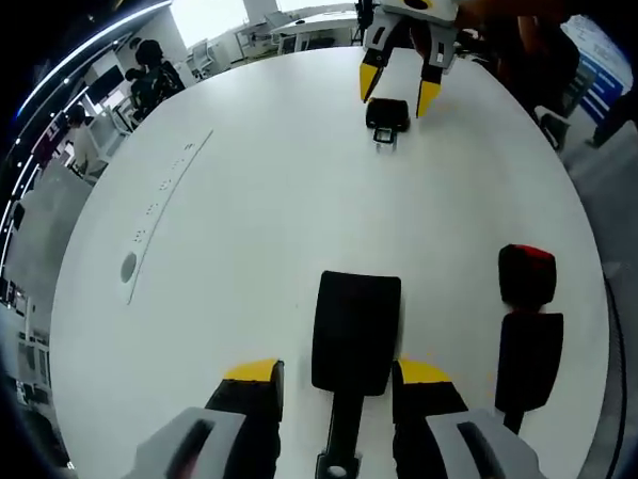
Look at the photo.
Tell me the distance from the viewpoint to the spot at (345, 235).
7 inches
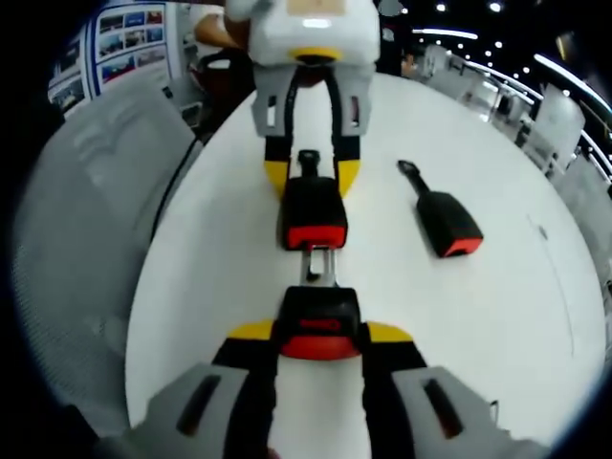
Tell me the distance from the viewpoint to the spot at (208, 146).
11 inches
